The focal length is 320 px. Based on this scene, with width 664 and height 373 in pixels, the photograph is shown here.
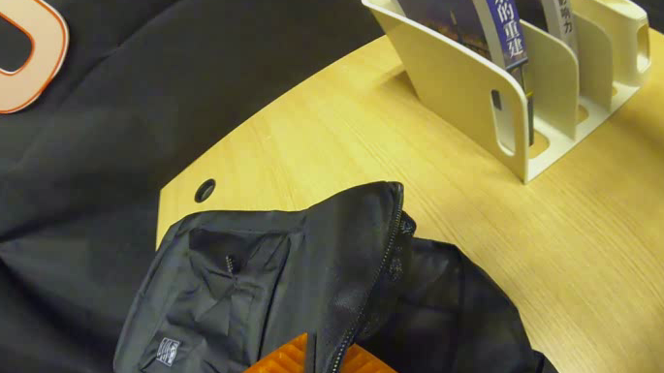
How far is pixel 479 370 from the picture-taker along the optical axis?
0.523ft

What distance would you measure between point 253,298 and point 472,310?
0.679ft

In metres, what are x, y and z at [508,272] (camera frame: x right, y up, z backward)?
(0.158, -0.081, -0.233)

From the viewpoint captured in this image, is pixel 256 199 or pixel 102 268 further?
pixel 102 268

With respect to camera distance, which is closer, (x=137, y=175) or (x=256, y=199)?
(x=256, y=199)

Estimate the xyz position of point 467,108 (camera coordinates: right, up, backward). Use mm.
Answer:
(144, 98, -300)

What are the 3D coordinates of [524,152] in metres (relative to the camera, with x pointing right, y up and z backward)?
(0.177, 0.040, -0.245)

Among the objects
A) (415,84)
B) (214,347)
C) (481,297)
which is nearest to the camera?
(481,297)

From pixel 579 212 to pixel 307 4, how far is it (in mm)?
561

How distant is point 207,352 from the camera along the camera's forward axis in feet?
0.85

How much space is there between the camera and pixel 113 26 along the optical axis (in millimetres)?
363

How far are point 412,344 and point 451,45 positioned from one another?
0.27m

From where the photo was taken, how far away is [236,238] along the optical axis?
340mm

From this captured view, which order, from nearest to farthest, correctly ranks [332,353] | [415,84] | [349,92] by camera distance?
[332,353], [415,84], [349,92]

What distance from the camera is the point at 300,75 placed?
614 mm

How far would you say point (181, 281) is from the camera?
330 millimetres

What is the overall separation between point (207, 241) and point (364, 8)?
1.880 ft

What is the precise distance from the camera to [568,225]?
22.7 cm

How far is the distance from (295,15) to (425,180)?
0.43 meters

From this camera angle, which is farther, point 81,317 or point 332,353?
point 81,317

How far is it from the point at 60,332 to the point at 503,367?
34.19 inches

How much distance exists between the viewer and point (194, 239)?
0.35m

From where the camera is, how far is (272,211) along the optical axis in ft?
1.14
